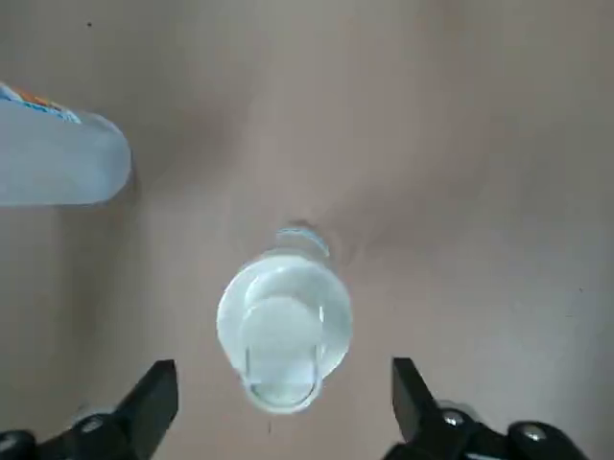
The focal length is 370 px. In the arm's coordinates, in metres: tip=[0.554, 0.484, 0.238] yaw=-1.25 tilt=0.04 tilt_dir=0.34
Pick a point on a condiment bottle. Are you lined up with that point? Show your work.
Condiment bottle: at (283, 326)
Going straight down, the gripper lands at: (288, 353)
Error right in the image ≈ -0.002 m
Error up in the image ≈ 0.012 m
Image right, in the arm's axes = (cos(yaw), sin(yaw)) = (cos(-1.25), sin(-1.25)) = (0.315, -0.949)
Image up, in the arm's axes = (-sin(yaw), cos(yaw)) = (0.949, 0.315)
Move = error right × image right + error up × image up = -0.002 × (0.315, -0.949) + 0.012 × (0.949, 0.315) = (0.011, 0.006) m
Goal = tip + move = (0.554, 0.484) + (0.011, 0.006) = (0.565, 0.490) m
Distance to move = √(0.011² + 0.006²) = 0.013 m
Lined up (within 0.02 m)? 0.013 < 0.02, so yes
